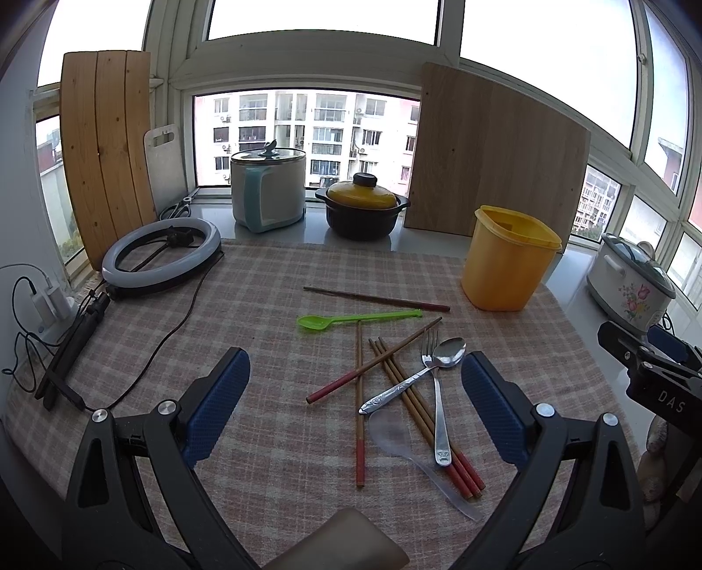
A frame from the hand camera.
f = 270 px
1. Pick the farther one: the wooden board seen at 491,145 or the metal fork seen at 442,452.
Out of the wooden board seen at 491,145 and the metal fork seen at 442,452, the one further from the camera is the wooden board.
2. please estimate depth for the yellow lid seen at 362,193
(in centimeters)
Measured from the camera, the yellow lid seen at 362,193 is 51.2cm away.
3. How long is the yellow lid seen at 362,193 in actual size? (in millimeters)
From one end to the other, the yellow lid seen at 362,193 is roughly 131mm.
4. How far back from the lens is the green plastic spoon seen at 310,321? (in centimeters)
In camera coordinates, the green plastic spoon seen at 310,321 has a depth of 34.1cm.
